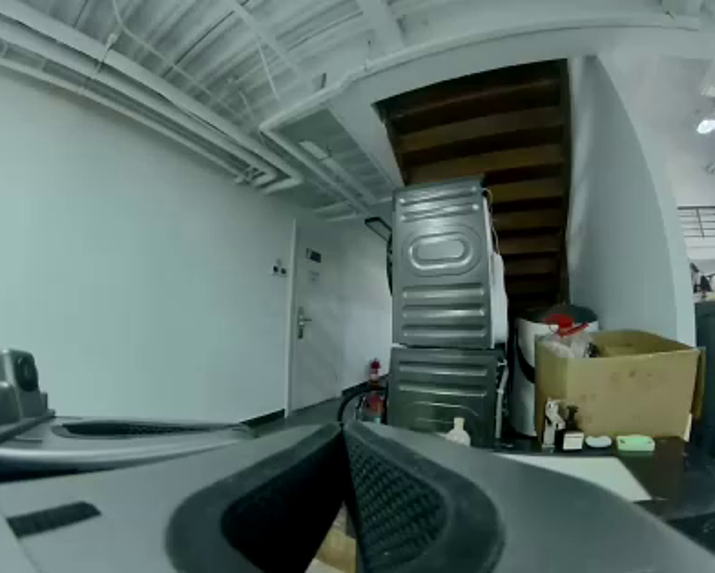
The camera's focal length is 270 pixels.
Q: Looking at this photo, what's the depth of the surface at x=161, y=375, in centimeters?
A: About 158.7 centimeters from the camera.
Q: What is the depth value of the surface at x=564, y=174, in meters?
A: That's 1.667 meters.
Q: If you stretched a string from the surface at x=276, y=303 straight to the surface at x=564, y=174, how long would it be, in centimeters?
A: About 267.0 centimeters apart.
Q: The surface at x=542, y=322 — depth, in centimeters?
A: Depth: 154.9 centimeters.
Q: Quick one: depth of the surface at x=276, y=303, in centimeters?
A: It's 261.5 centimeters away.
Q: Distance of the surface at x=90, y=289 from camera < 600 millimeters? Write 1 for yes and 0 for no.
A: 0
